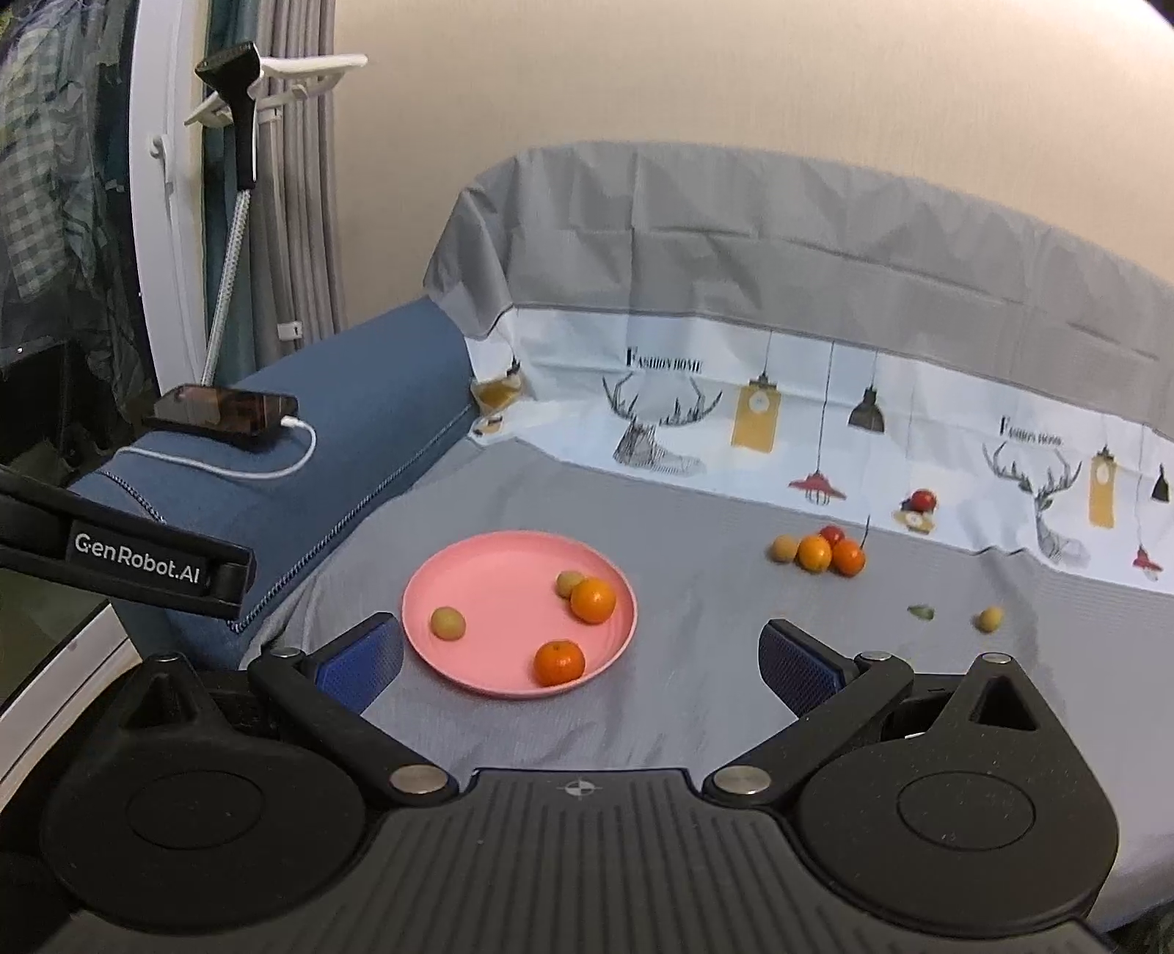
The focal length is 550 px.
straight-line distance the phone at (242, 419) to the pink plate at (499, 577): 0.280 m
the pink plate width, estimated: 0.198 m
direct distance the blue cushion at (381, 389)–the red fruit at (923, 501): 0.690 m
